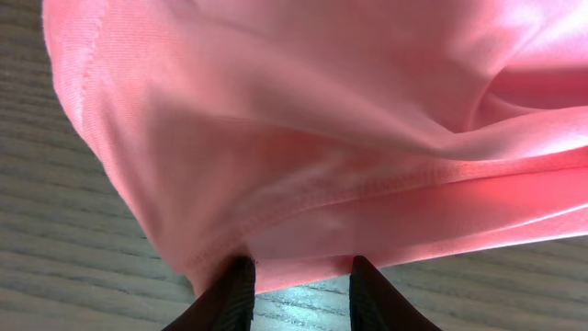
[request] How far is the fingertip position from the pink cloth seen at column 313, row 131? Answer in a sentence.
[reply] The gap between the jaw tips and the pink cloth seen at column 313, row 131 is about 0.045 meters.
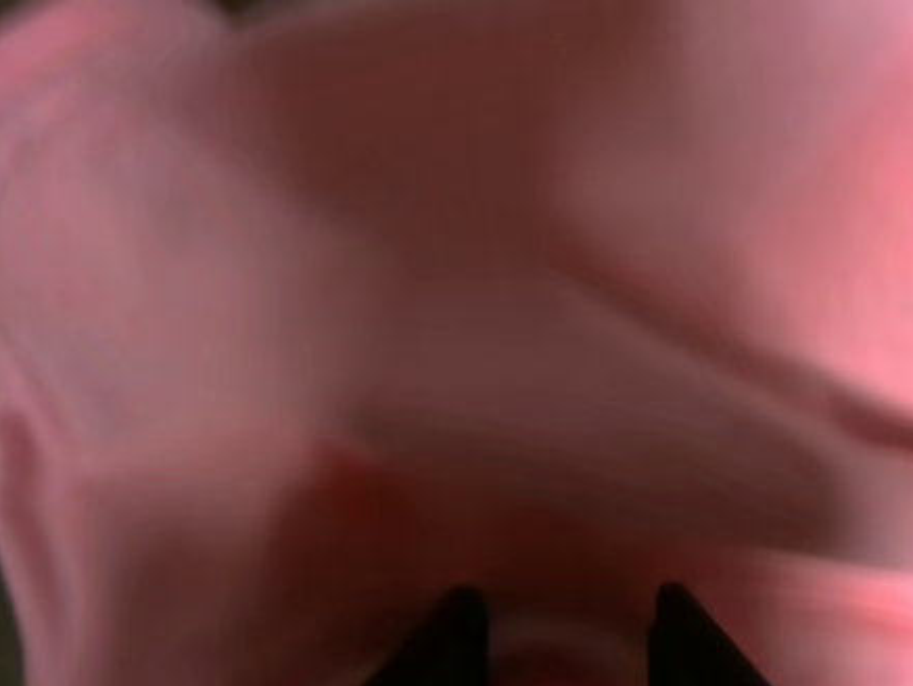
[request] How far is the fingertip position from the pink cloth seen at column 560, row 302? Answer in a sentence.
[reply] The gap between the jaw tips and the pink cloth seen at column 560, row 302 is about 0.045 meters.
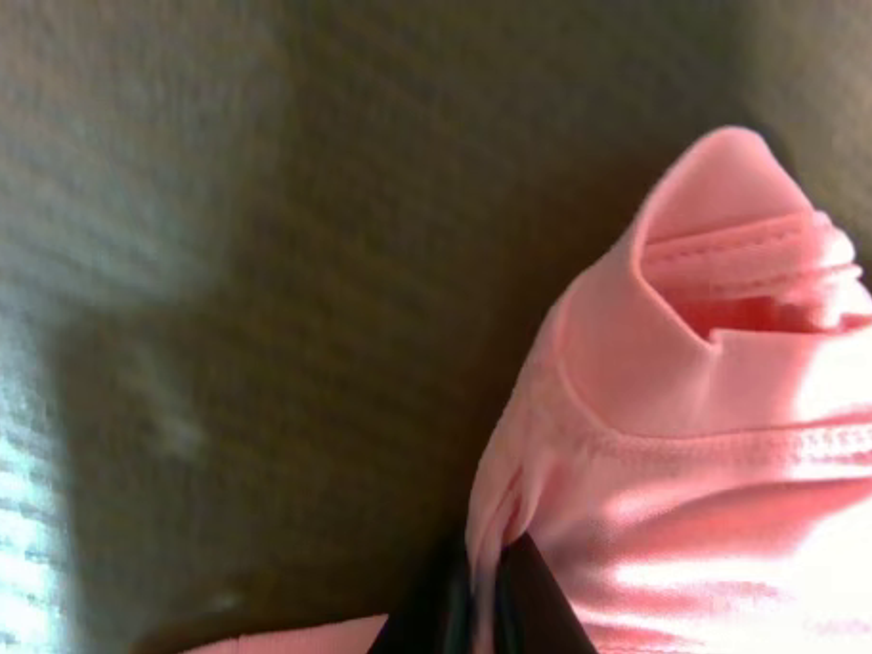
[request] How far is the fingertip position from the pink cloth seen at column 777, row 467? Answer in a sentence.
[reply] The gap between the jaw tips and the pink cloth seen at column 777, row 467 is about 0.055 meters.
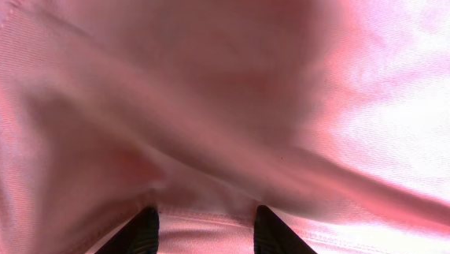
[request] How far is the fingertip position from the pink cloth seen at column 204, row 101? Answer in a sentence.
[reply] The gap between the jaw tips and the pink cloth seen at column 204, row 101 is about 0.044 meters.
